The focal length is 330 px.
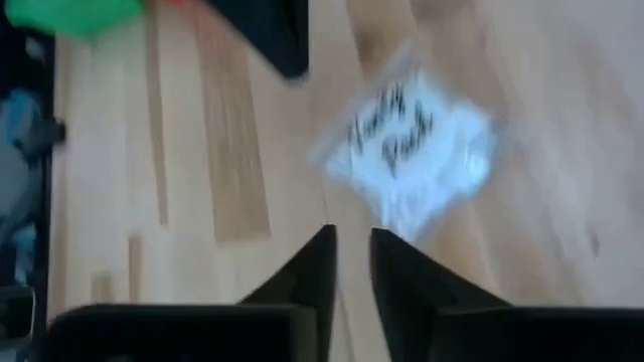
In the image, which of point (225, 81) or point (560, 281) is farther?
point (225, 81)

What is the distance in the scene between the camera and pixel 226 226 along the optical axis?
0.790ft

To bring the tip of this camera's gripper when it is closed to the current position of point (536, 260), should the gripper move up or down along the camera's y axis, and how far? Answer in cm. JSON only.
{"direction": "down", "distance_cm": 2.3}

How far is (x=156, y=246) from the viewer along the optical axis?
10.25 inches

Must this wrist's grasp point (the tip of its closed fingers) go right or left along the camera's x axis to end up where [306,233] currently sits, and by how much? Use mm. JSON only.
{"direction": "left", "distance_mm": 21}

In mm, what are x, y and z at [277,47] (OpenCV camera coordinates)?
(-20, -60, 146)

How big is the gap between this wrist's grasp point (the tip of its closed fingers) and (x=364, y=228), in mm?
98

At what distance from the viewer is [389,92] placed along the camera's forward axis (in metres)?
0.22

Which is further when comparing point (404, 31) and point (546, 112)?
point (404, 31)

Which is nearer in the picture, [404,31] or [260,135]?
[404,31]

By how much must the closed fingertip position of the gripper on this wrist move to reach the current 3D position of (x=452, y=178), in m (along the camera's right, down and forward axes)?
(0.062, -0.021, 0.074)

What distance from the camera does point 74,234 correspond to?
0.970ft

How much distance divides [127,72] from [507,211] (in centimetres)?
34.5

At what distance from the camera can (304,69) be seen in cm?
16.0

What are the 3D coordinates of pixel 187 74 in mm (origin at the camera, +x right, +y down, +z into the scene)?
(-119, -95, 287)

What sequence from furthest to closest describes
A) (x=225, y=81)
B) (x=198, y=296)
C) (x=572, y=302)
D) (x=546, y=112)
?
(x=225, y=81) → (x=198, y=296) → (x=546, y=112) → (x=572, y=302)

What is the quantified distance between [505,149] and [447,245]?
65 millimetres

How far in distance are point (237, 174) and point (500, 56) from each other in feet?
0.63

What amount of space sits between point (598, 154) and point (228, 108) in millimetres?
244

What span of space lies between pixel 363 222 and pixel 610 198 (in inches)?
5.07

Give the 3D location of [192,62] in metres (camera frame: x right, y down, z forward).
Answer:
(-0.115, -0.106, 0.287)

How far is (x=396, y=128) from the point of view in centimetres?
19.7

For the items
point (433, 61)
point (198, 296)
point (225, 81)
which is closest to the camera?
point (433, 61)

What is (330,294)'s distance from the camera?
7.0cm

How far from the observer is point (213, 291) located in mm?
234

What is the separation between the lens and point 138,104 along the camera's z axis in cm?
30.1

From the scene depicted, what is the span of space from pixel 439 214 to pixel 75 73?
1.274 feet
